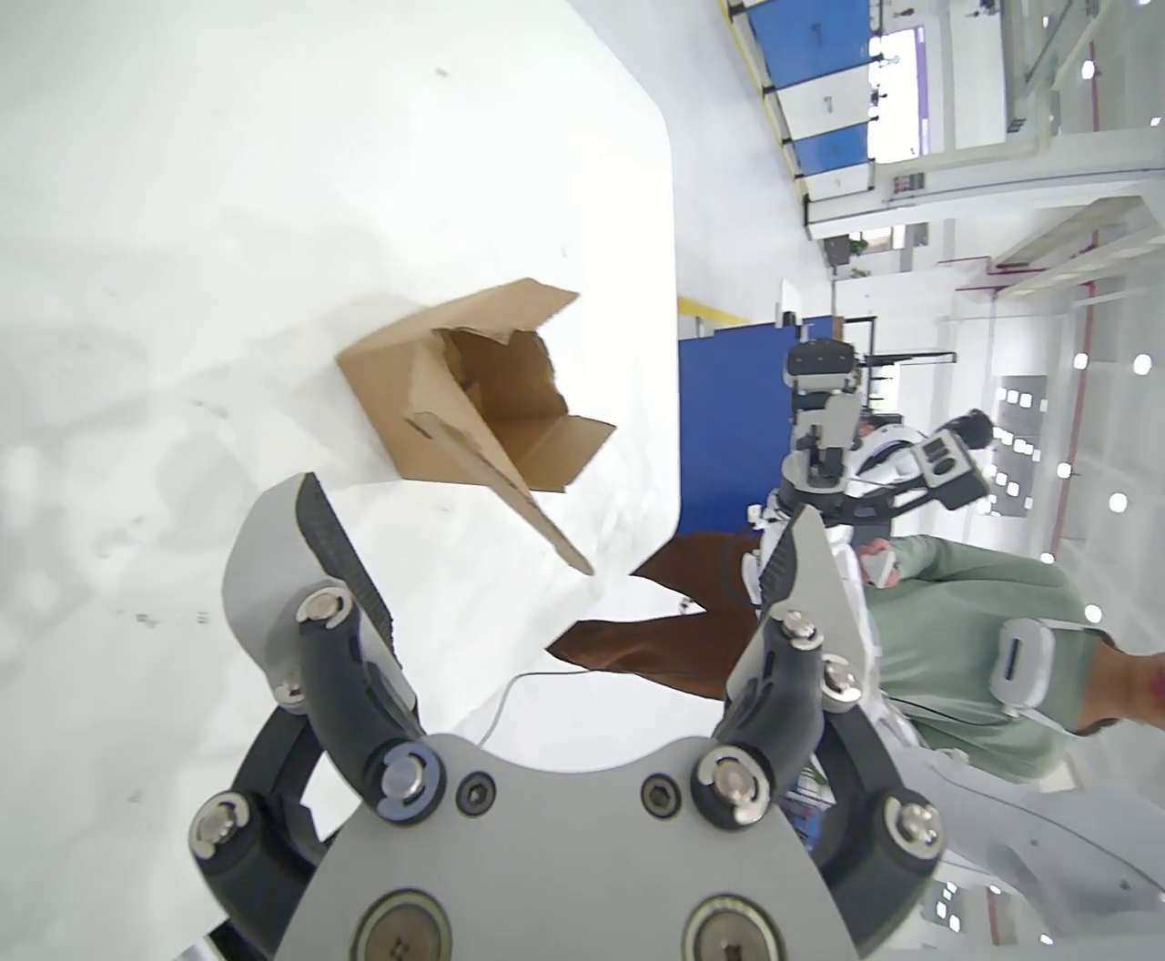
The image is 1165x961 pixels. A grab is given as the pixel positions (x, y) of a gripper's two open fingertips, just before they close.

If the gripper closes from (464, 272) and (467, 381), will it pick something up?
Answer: Yes

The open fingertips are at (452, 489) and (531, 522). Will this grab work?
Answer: No

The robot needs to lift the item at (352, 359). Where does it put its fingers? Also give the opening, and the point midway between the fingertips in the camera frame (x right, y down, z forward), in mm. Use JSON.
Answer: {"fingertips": [[462, 284], [488, 369]], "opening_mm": 40, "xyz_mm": [-44, -79, 210]}

